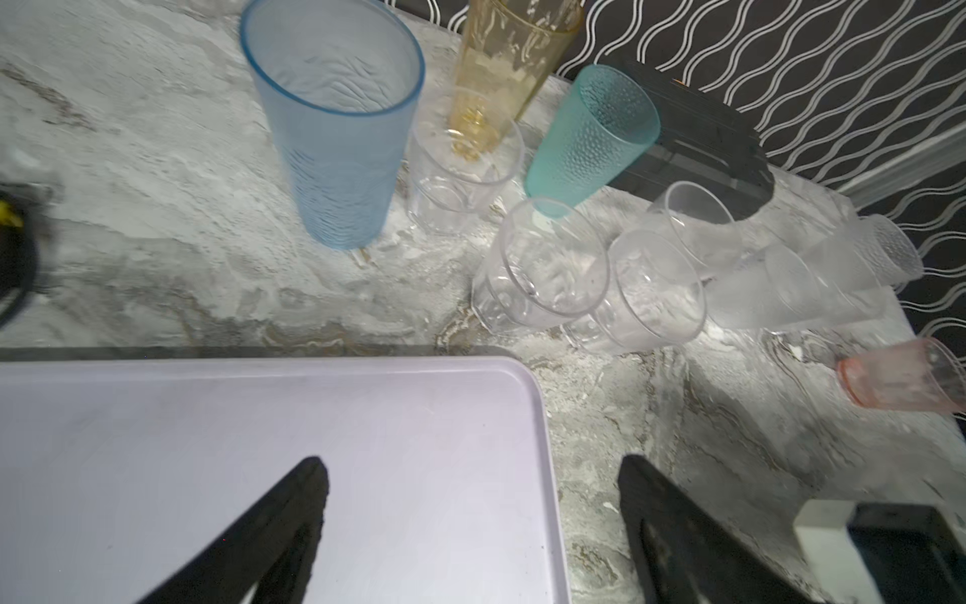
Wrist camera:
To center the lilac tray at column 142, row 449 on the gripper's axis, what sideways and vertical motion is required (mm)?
186 mm left, then 74 mm down.
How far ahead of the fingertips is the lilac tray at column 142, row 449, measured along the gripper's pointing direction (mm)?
67 mm.
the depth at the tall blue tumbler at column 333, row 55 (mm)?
199 mm.
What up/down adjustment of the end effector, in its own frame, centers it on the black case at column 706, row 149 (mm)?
43 mm up.
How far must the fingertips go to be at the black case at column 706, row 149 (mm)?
436 mm.
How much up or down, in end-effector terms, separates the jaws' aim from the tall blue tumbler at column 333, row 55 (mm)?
111 mm up.
